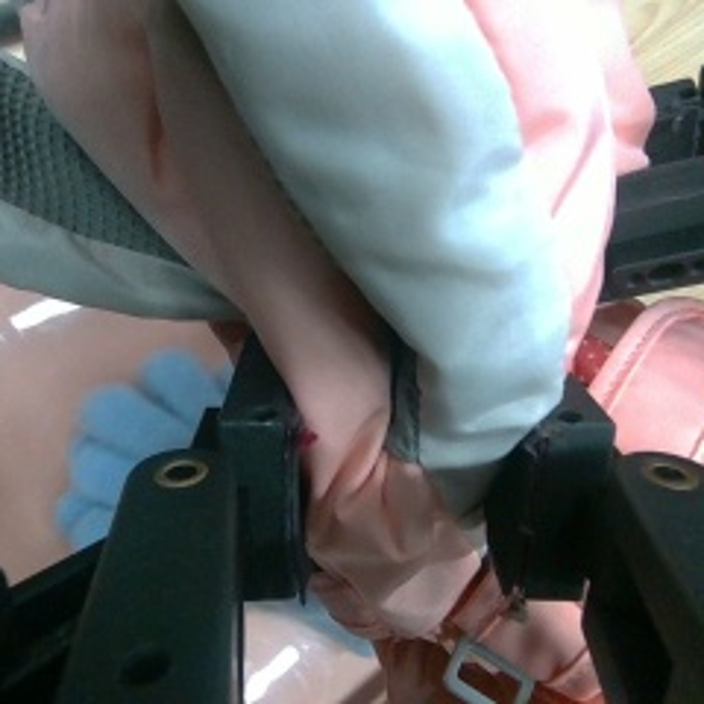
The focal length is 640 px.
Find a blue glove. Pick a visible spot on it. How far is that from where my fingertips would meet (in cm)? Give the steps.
Where the fingertips would meet: at (382, 394), depth: about 11.4 cm
Blue glove: at (139, 418), depth: about 22.5 cm
Ahead = object depth - fingertip depth = 22.5 - 11.4 = 11.1 cm
Right of the fingertips: about -7.7 cm
Down from the fingertips: about 1.6 cm
Total distance = sqrt(ahead^2 + right^2 + down^2) = sqrt(11.1^2 + (-7.7)^2 + 1.6^2) = 13.6 cm
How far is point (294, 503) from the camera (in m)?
0.08
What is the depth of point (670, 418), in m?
0.09
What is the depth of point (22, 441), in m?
0.22
